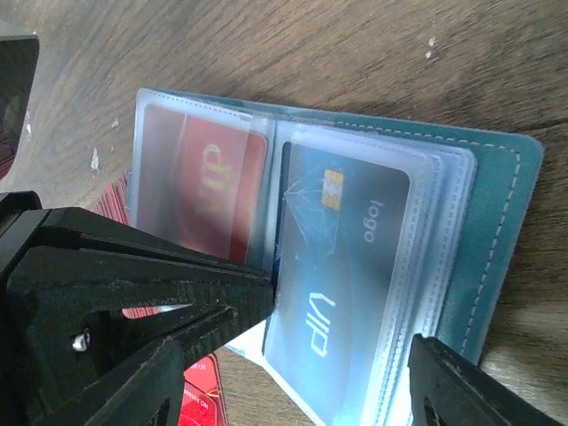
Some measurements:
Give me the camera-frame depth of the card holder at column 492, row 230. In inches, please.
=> 3.5 in
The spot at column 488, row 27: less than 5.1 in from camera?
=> Yes
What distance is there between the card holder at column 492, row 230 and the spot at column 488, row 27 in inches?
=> 2.0 in
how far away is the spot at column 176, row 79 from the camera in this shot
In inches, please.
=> 7.6 in
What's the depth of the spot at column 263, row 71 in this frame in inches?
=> 5.9 in
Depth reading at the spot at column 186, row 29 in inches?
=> 7.2 in
